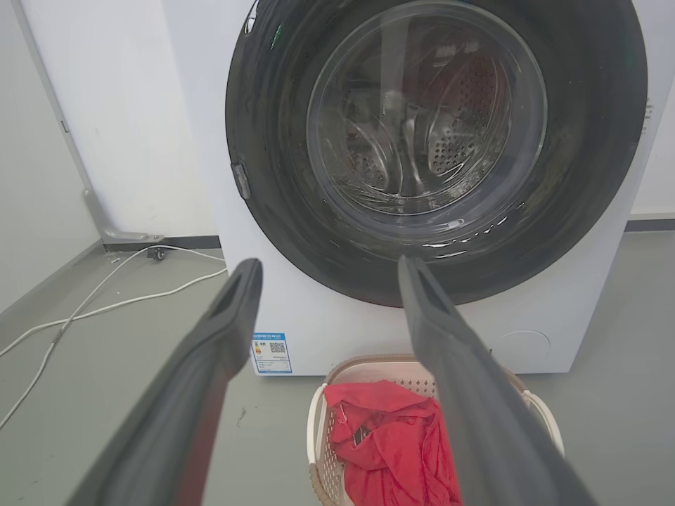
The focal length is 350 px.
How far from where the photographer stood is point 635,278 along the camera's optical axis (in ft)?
2.944

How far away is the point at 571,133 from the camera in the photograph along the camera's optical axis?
1.302 feet

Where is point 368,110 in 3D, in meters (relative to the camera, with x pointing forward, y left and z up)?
(0.464, -0.042, 0.195)

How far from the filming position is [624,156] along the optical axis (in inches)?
15.22

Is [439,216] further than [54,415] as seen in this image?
No

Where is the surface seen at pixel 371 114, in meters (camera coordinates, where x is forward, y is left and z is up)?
(0.468, -0.047, 0.192)

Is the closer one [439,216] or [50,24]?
[439,216]

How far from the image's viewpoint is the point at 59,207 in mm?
1052

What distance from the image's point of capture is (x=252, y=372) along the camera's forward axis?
2.464ft

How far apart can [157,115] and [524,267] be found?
3.486 ft

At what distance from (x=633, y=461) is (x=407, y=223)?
52.7 centimetres

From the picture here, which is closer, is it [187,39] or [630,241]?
[187,39]

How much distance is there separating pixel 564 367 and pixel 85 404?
968 mm

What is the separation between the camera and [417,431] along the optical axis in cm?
49.1

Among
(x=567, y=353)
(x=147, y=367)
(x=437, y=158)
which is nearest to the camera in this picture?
(x=437, y=158)

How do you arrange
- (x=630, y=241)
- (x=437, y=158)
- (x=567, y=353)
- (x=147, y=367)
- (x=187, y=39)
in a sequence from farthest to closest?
(x=630, y=241) → (x=147, y=367) → (x=567, y=353) → (x=437, y=158) → (x=187, y=39)

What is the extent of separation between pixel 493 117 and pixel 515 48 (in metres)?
0.094

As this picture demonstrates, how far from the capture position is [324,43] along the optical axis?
1.282ft

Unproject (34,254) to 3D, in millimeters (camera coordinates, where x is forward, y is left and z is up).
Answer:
(976, 860, -5)

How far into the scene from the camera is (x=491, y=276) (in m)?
0.485

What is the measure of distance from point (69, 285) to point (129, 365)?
51.1 centimetres

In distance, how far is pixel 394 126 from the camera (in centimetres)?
47.8

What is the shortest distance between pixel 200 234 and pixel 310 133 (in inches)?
35.49
